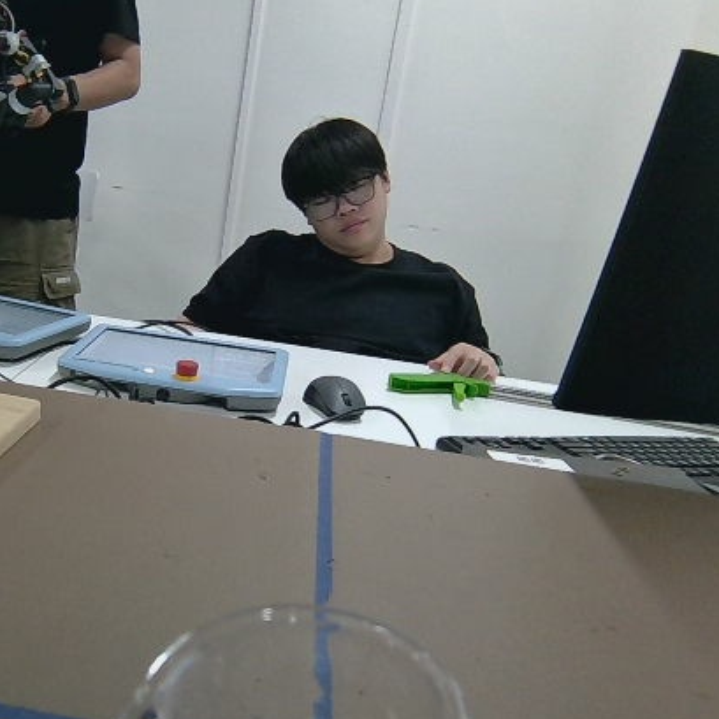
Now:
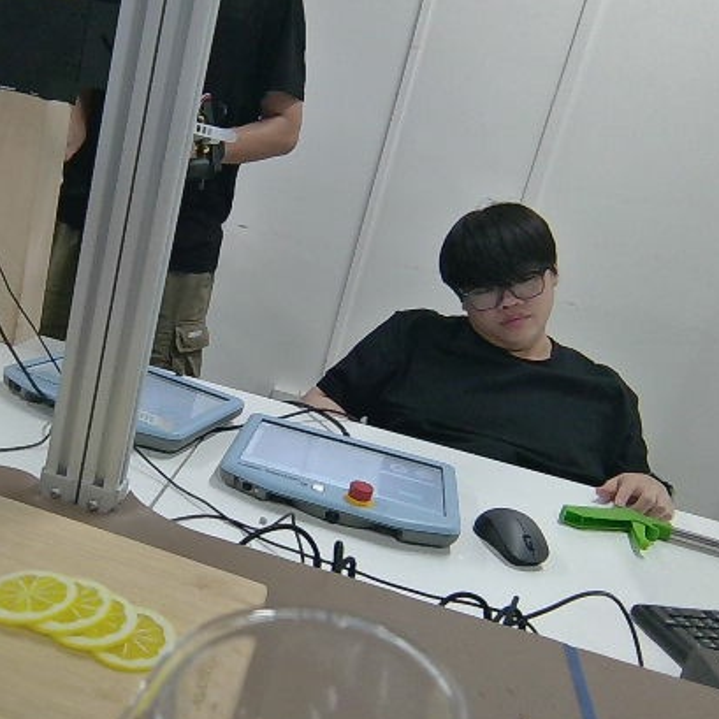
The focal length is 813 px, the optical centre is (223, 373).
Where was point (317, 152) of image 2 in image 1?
[180, 109]
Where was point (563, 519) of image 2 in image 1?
[390, 387]
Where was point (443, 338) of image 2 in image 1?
[292, 253]
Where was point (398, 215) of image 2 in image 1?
[264, 161]
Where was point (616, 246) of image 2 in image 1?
[469, 171]
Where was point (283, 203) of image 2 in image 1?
[154, 160]
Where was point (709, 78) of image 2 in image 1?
[533, 2]
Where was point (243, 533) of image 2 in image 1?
hidden
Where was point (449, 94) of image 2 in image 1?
[297, 39]
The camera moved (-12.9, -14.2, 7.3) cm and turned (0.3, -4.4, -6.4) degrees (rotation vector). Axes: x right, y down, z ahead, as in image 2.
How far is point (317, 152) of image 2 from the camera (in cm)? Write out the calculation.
Match in image 1: (180, 109)
Lens distortion: small
Without the rotation = (180, 109) rotated by (-0.3, 4.4, 6.4) degrees = (272, 114)
Disparity in x = 272 - 317 = -45 px
Pixels from centre = 272 - 223 = 49 px
Depth = (focal length * move right - pixels from centre * move ahead) / disparity = (813 * (-12.9) - 49 * 7.3) / (-45) = (-10487.7 - 357.7) / (-45) = -10845.4 / (-45) = 241.0 cm
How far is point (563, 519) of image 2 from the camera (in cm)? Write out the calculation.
Match in image 1: (390, 387)
Lens distortion: small
Without the rotation = (390, 387) rotated by (-0.3, 4.4, 6.4) degrees = (453, 414)
Disparity in x = 453 - 563 = -110 px
Pixels from centre = 453 - 223 = 230 px
Depth = (focal length * move right - pixels from centre * move ahead) / disparity = (813 * (-12.9) - 230 * 7.3) / (-110) = (-10487.7 - 1679) / (-110) = -12166.7 / (-110) = 110.6 cm
